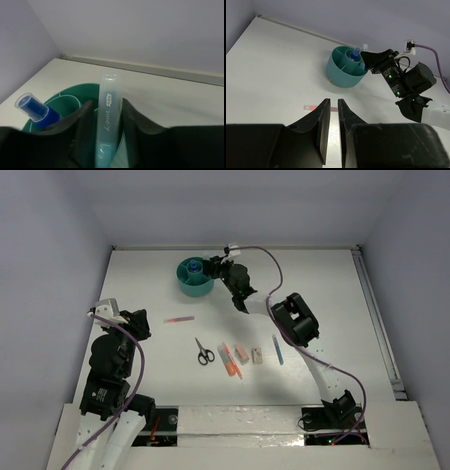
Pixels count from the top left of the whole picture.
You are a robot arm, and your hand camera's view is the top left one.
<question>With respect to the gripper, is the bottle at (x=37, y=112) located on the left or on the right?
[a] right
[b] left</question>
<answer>b</answer>
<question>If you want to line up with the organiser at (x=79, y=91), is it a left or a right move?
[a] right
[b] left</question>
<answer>b</answer>
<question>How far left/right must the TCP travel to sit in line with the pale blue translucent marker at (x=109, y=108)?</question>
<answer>right by 0.2 centimeters</answer>
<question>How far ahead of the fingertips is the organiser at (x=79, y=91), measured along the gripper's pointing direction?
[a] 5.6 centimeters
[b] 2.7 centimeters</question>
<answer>a</answer>
